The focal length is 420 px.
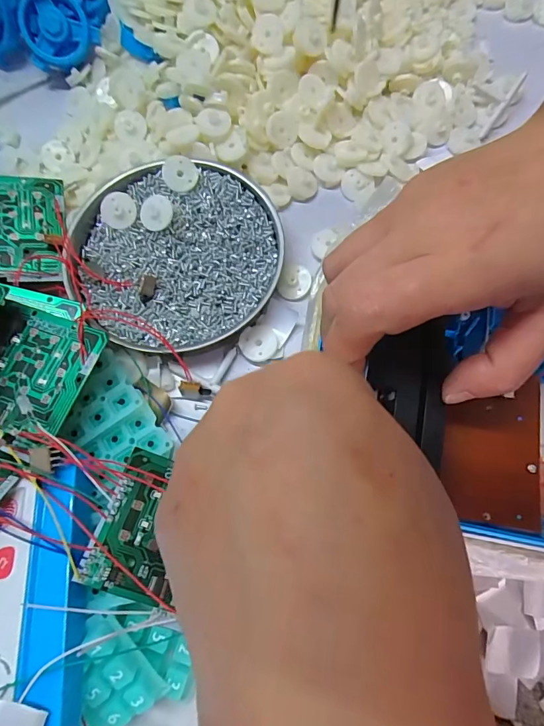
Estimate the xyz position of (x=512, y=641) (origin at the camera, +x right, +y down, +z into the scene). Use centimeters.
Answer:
(11.8, 13.7, 20.6)

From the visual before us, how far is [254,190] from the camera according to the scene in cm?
27.6

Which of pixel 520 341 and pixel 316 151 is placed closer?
pixel 520 341

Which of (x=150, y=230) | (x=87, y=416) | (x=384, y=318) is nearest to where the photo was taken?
(x=384, y=318)

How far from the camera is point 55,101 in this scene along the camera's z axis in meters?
0.340

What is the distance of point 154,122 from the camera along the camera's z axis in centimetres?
29.6

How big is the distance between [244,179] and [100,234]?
0.103 meters

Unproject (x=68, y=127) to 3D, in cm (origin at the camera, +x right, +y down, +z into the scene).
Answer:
(-15.7, -18.1, 32.3)

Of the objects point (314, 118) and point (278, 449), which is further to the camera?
point (314, 118)

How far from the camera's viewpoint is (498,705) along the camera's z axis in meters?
0.202

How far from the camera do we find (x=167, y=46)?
0.947 ft

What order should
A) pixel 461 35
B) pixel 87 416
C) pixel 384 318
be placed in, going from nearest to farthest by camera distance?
1. pixel 384 318
2. pixel 87 416
3. pixel 461 35

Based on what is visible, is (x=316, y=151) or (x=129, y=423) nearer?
(x=129, y=423)

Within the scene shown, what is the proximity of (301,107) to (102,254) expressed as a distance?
172 millimetres

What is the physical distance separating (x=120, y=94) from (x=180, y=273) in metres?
0.146

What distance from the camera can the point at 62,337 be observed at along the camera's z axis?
0.227 metres

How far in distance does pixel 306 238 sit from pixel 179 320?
10.1 centimetres

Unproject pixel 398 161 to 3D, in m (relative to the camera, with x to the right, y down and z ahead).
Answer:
(0.089, -0.142, 0.296)

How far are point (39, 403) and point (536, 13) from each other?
463mm

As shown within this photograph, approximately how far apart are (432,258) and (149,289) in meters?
0.184

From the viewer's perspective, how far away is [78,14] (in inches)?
12.38

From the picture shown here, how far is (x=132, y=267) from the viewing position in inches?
10.97

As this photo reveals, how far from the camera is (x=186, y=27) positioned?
29.2 centimetres
